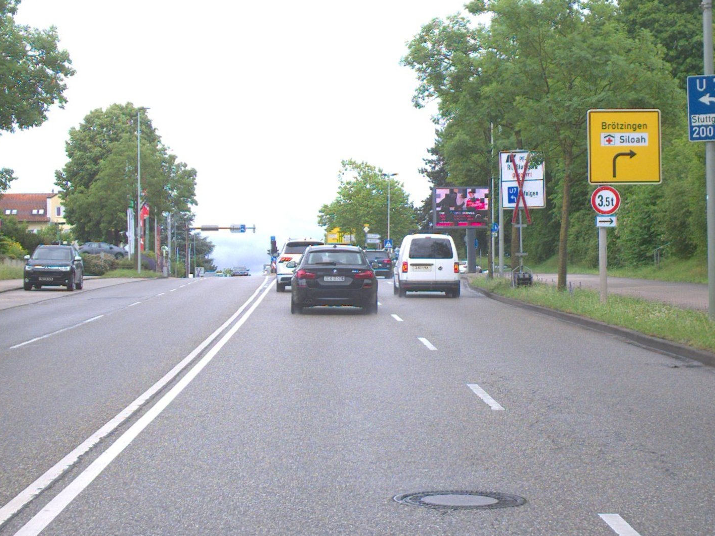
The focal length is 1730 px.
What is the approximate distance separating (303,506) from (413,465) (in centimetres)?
217

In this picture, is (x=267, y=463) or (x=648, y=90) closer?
(x=267, y=463)

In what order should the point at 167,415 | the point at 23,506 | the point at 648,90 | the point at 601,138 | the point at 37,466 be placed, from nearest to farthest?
the point at 23,506 → the point at 37,466 → the point at 167,415 → the point at 601,138 → the point at 648,90

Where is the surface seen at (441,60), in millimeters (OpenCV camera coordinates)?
(2485, -6100, 51146)

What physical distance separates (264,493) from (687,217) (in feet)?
193

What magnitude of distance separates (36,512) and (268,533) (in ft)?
4.79

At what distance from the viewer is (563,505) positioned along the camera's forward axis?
1004 cm

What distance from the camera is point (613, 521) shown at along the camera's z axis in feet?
31.2

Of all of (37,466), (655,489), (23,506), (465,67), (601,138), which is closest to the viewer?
(23,506)

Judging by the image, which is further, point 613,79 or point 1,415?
point 613,79

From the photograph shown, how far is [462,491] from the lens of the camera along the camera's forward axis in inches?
410

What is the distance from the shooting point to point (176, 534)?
29.3 ft

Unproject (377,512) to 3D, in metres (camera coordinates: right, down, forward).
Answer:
(0.11, 1.36, 9.71)

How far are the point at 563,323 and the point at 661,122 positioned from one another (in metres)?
6.13

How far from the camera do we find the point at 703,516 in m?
9.79

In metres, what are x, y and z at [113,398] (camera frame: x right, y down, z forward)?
(-2.38, 1.27, 16.89)

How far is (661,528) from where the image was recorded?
9337 mm

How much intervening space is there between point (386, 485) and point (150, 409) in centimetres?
530

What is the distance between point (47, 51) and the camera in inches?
1557

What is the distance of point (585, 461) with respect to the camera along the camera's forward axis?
1204cm

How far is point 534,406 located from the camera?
628 inches

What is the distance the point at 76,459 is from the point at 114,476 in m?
1.05

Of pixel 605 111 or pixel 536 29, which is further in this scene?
pixel 536 29
